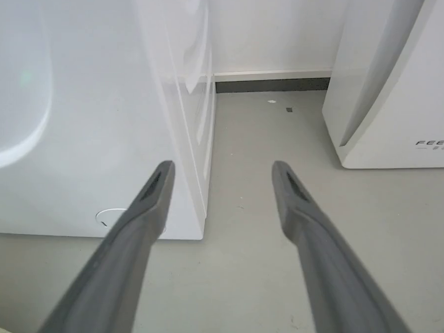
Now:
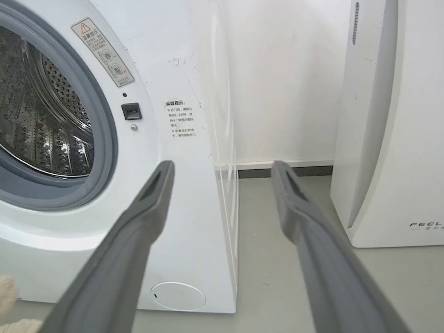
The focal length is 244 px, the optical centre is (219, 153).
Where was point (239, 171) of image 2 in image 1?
[217, 83]
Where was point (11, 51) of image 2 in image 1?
out of view
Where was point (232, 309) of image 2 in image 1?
[199, 236]
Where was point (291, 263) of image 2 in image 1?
[271, 185]
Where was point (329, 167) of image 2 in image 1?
[326, 80]
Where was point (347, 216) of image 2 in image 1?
[341, 133]
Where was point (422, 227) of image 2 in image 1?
[430, 146]
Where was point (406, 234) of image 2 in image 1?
[408, 155]
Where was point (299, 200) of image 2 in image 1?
on the gripper
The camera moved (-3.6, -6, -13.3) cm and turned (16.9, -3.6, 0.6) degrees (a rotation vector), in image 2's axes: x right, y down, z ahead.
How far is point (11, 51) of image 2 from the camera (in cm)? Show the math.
Match in image 1: out of view, so can't triangulate
Estimated depth ≈ 62.8 cm
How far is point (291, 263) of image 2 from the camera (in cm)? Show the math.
Match in image 1: (271, 185)
Lens distortion: small
With the camera's turn undone = (271, 185) rotated by (-16.9, 3.6, -0.6) degrees = (294, 264)
Parallax in x = 294 − 291 = 3 px, too small to triangulate
Estimated depth ≈ 63.5 cm
